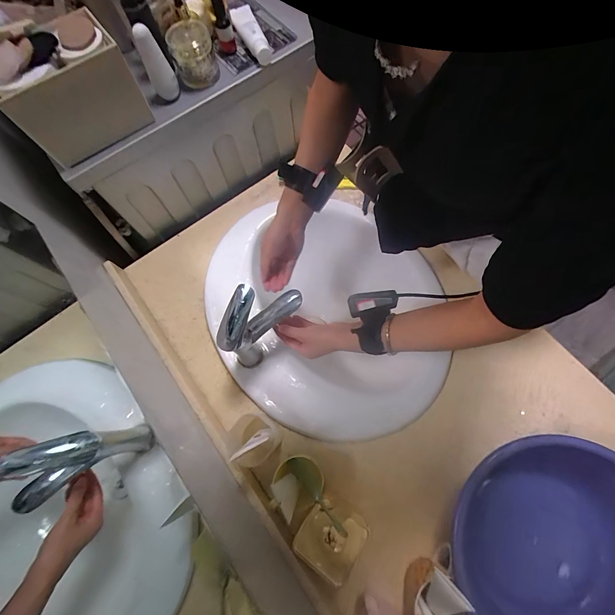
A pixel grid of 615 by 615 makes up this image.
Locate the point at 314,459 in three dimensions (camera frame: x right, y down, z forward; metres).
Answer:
(0.014, 0.279, 0.603)

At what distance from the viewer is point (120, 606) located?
56.1cm

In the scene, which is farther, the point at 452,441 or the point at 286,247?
the point at 452,441

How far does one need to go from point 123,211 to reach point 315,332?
0.467 metres

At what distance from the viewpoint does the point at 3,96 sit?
1.462 ft

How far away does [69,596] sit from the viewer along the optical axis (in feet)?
1.947

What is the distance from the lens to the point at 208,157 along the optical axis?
27.00 inches

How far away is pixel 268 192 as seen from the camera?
79.5 centimetres

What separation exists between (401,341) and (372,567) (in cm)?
38.4

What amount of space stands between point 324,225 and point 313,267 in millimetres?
104

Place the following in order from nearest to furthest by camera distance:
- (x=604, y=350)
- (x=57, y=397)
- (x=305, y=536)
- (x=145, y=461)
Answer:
(x=305, y=536) → (x=145, y=461) → (x=57, y=397) → (x=604, y=350)

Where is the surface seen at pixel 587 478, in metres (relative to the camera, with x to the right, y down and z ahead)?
(0.471, 0.288, 0.551)

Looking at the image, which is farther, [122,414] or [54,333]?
[54,333]

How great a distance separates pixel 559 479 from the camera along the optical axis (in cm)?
57.5

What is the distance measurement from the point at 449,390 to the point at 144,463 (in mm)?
594

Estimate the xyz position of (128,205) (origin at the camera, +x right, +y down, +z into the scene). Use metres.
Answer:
(-0.356, -0.202, 0.652)

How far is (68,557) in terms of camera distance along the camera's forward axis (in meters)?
0.476

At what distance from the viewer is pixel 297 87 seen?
27.54 inches

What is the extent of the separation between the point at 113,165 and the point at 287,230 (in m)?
0.329

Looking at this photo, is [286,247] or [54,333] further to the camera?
[54,333]

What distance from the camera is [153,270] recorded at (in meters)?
0.737

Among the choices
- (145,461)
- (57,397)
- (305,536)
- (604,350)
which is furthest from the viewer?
(604,350)

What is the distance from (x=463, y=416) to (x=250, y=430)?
41.1 centimetres
